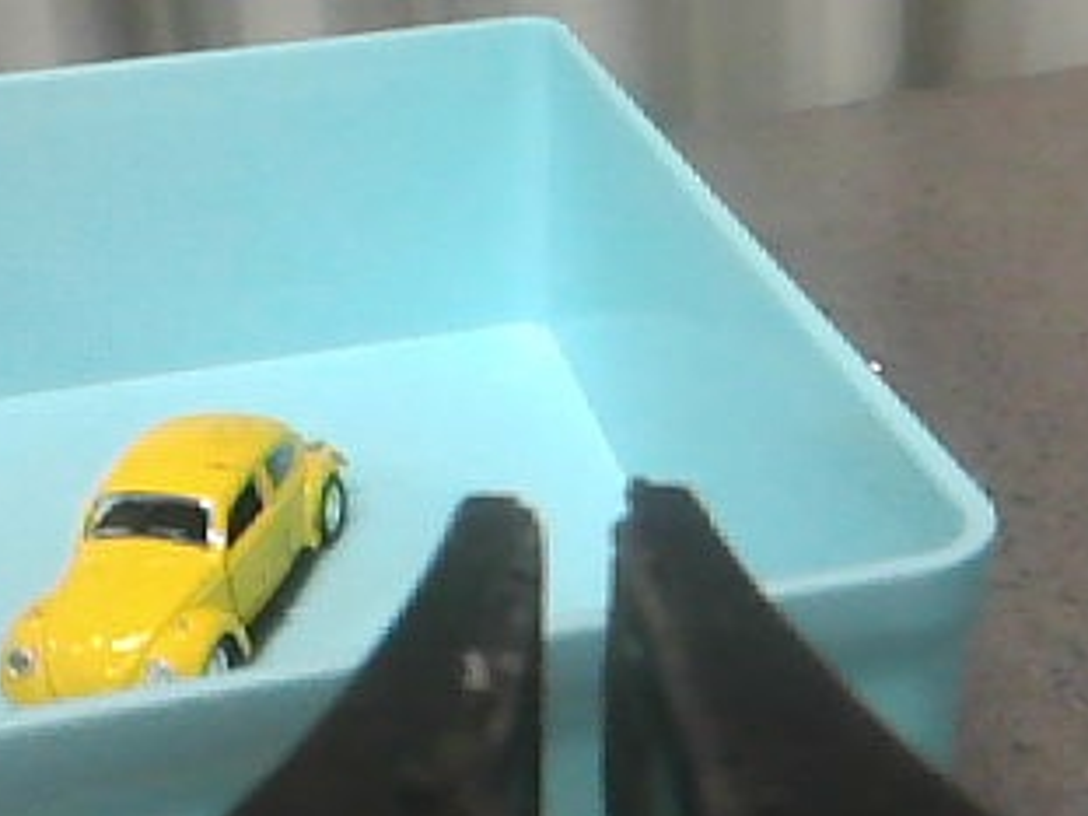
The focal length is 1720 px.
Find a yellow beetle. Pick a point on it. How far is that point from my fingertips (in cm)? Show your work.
Where the fingertips would meet: pixel (555, 697), depth ≈ 11.6 cm
Yellow beetle: pixel (176, 551), depth ≈ 37.2 cm
Ahead = object depth − fingertip depth = 37.2 − 11.6 = 25.6 cm
Right of the fingertips ≈ -8.3 cm
Down from the fingertips ≈ 4.1 cm
Total distance = √(ahead² + right² + down²) = √(25.6² + (-8.3)² + 4.1²) = 27.2 cm
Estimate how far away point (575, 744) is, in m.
0.106
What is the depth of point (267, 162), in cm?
50.7
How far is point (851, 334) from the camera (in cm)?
53.3
